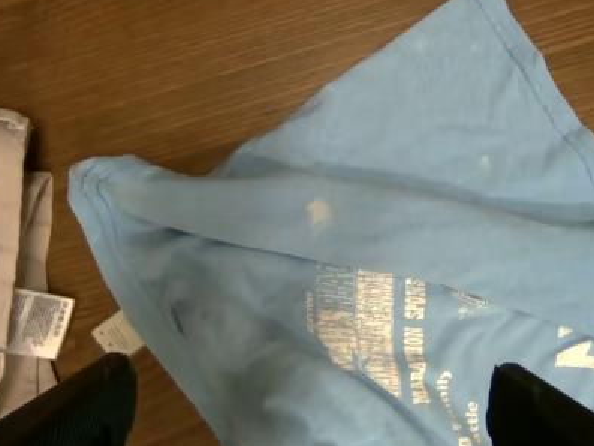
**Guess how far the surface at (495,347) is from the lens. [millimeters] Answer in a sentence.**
The depth is 313 millimetres.

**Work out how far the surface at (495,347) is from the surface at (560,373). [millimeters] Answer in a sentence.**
That's roughly 47 millimetres.

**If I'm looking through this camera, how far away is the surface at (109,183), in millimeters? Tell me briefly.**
Maybe 277 millimetres.

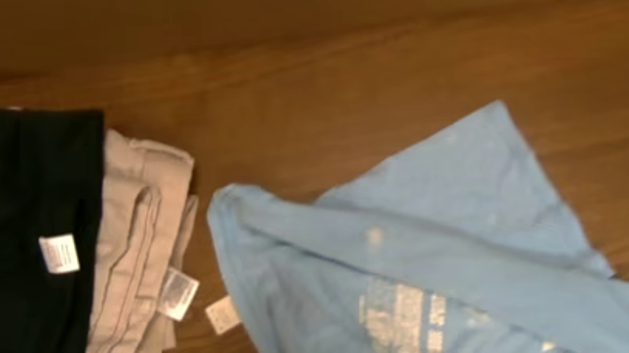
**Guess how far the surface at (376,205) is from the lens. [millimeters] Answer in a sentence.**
The depth is 463 millimetres.

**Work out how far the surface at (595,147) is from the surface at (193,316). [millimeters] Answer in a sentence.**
That's roughly 410 millimetres.

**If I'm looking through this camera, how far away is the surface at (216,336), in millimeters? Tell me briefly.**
Maybe 441 millimetres.

